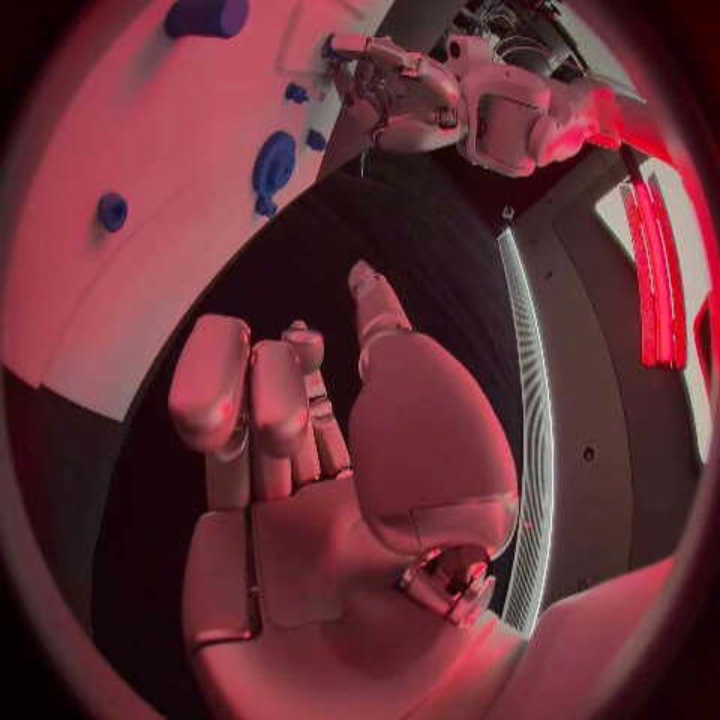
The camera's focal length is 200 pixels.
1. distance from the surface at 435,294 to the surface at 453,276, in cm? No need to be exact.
roughly 29cm
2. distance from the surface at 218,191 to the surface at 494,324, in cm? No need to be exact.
roughly 163cm
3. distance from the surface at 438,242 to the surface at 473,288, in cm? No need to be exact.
roughly 37cm
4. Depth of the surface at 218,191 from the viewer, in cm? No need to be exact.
roughly 12cm
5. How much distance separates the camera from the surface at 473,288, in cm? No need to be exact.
roughly 125cm
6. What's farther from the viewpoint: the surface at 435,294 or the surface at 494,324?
the surface at 494,324
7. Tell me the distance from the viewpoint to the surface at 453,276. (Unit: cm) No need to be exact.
roughly 115cm
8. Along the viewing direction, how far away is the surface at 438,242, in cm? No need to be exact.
roughly 117cm
